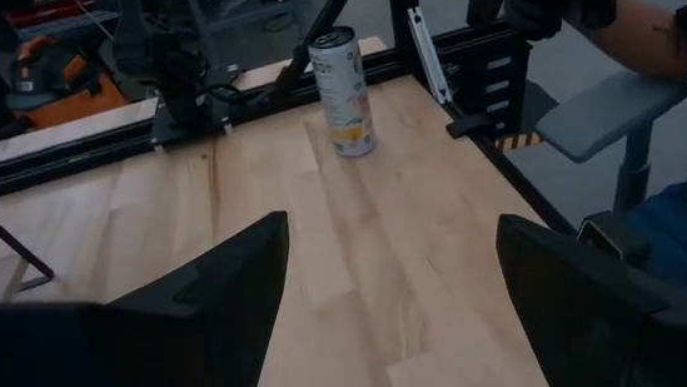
aligned with the can near (334,53) within 1.3 inches?
=> no
Compute the distance along the gripper's forward axis from the finger tips to the can near (334,53). Reply in plain English.
=> 14.0 inches in the pointing direction.
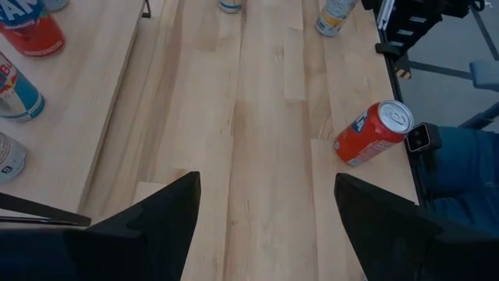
Compute the distance along the gripper's forward axis from the finger tips to the blue-topped can near (21,97). Reply in plain English.
=> 8.0 inches in the pointing direction.
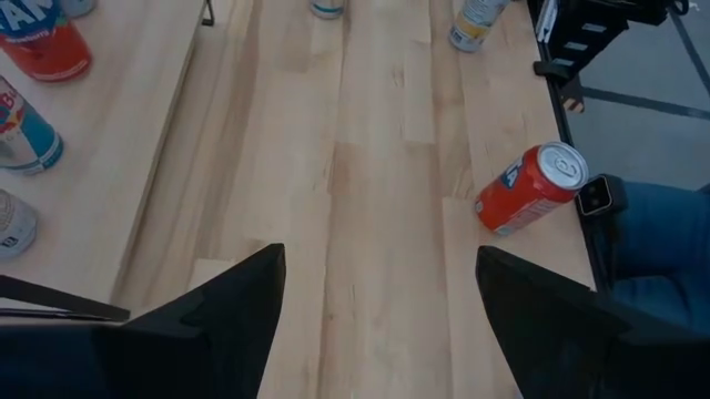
Compute the distance along the gripper's forward axis from the finger tips to the white can near (18,216). Reply in plain English.
=> 6.6 inches in the pointing direction.
